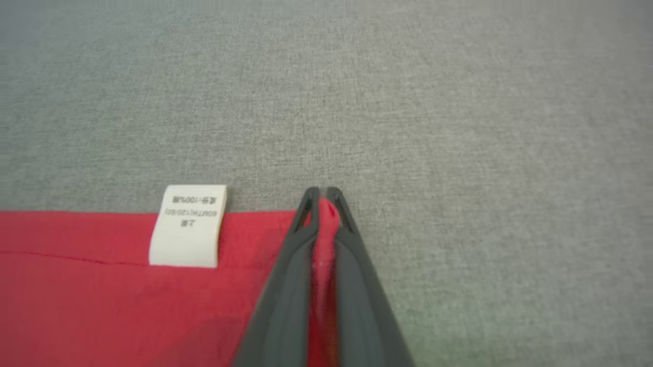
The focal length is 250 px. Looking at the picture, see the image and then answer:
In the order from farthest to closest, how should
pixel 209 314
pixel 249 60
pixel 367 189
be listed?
1. pixel 249 60
2. pixel 367 189
3. pixel 209 314

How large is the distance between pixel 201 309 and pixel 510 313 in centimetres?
11.1

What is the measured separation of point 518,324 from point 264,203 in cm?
10.6

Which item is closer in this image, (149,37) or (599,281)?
(599,281)

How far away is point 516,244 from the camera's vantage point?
0.097 meters

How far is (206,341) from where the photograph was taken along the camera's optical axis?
82mm

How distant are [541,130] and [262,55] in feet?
0.484

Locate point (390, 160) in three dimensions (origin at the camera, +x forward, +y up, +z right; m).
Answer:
(0.110, 0.008, 0.028)

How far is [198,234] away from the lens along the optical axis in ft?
0.302

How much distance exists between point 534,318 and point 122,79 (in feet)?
0.724

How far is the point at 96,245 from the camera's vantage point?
0.309 feet

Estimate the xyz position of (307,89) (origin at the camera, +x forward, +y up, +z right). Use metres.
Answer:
(0.126, 0.046, -0.009)

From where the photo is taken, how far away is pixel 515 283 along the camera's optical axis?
0.091 m

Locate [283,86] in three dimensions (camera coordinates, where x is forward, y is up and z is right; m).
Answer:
(0.127, 0.048, -0.021)

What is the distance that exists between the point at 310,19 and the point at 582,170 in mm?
163

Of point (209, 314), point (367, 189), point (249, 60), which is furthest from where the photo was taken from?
point (249, 60)

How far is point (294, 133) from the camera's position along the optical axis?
116 millimetres

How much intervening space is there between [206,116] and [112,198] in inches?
2.13

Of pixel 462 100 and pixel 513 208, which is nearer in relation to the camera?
pixel 513 208

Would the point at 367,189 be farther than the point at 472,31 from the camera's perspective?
No

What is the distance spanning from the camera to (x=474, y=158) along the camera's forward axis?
0.110 m

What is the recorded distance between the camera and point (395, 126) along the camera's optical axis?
11.7 cm

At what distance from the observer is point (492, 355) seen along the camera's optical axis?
83 millimetres
